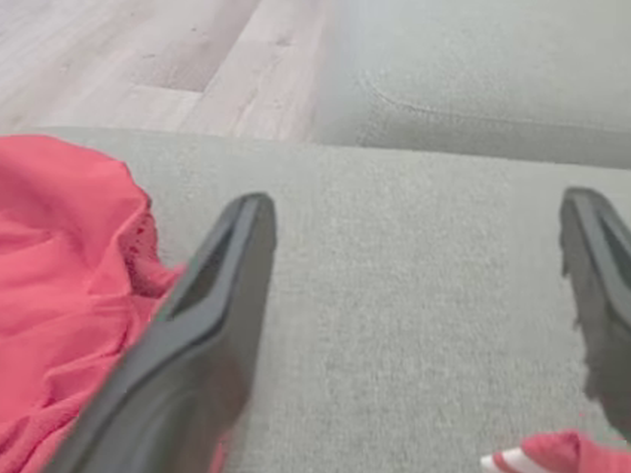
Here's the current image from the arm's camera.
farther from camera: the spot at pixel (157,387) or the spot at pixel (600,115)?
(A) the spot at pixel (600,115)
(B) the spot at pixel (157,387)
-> (A)
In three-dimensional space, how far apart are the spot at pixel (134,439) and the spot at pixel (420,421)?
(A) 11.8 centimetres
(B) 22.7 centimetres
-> (B)
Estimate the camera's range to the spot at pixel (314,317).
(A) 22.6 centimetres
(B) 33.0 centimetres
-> (B)
